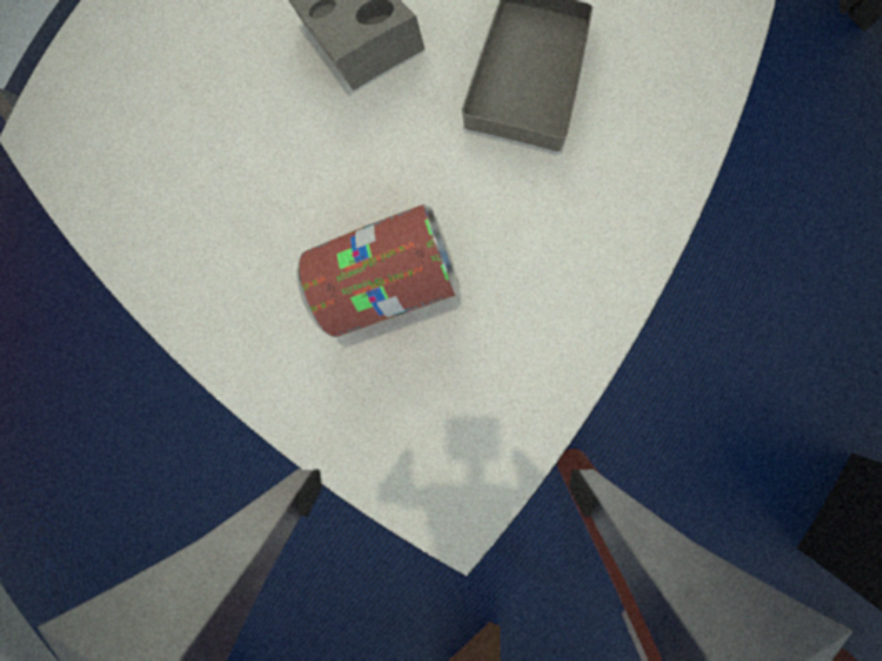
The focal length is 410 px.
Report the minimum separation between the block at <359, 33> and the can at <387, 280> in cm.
16.2 cm
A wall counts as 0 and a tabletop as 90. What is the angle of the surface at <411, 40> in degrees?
0°
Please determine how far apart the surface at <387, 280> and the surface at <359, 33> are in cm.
24.1 cm
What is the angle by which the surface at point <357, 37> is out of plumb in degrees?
89°
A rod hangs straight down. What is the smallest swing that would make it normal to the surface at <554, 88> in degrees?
0°
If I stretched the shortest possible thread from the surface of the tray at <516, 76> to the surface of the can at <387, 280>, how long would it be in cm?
9.2 cm
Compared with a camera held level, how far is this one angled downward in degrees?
83°
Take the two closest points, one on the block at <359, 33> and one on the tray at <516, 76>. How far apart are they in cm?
6.2 cm
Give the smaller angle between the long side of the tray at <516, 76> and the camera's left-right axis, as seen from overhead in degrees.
74°
